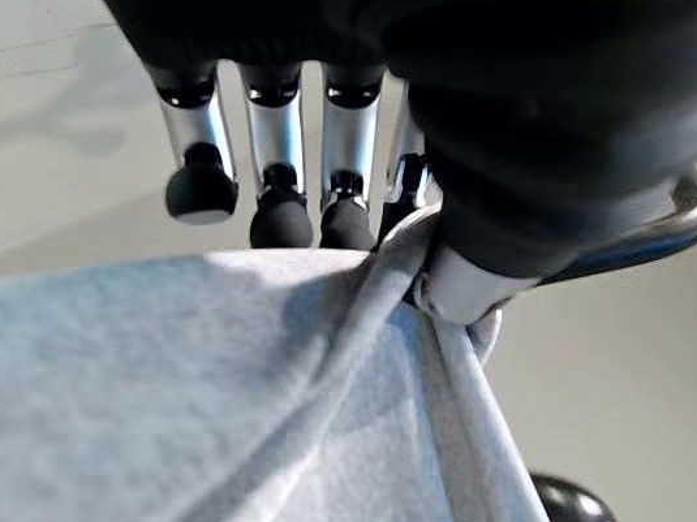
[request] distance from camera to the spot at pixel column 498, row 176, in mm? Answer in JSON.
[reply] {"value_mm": 67}
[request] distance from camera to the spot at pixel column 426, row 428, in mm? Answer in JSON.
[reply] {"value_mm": 103}
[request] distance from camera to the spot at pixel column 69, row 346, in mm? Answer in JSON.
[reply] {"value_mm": 83}
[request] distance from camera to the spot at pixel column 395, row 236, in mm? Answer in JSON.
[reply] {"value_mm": 109}
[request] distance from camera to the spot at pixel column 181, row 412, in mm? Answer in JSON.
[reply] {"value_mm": 88}
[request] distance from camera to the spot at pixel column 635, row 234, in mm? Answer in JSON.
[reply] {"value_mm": 180}
